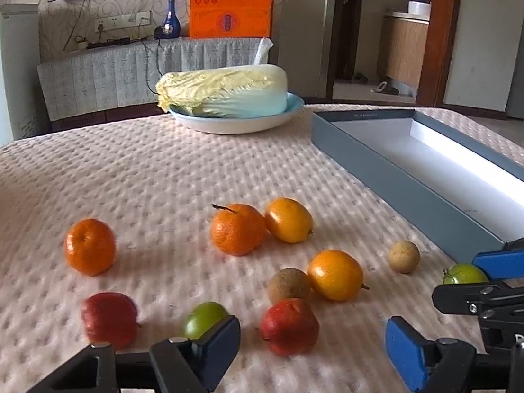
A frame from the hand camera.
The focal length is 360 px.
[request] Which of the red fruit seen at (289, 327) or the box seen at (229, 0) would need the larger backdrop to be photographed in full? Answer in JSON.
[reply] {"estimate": "the box"}
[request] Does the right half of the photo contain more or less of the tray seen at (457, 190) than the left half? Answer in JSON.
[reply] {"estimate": "more"}
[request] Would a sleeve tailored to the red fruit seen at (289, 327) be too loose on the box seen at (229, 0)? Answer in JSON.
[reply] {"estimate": "no"}
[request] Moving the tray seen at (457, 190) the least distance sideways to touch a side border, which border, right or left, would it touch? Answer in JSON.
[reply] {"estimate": "right"}
